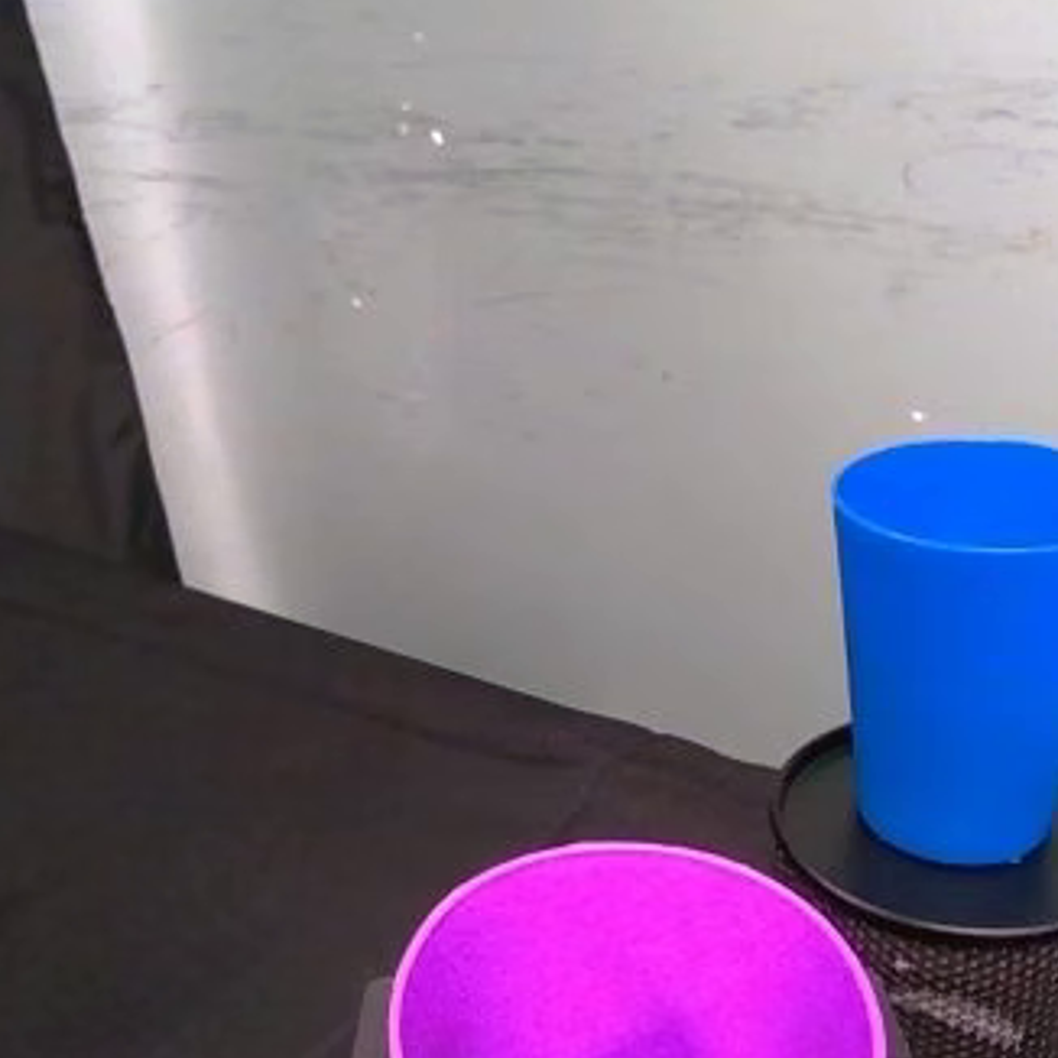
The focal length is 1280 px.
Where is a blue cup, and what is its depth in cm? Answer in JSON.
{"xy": [981, 553], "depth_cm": 24.0}
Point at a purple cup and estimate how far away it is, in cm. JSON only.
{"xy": [637, 1040], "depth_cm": 16.3}
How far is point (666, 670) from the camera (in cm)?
88.1
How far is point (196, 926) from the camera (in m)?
0.426
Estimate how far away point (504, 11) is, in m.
0.739
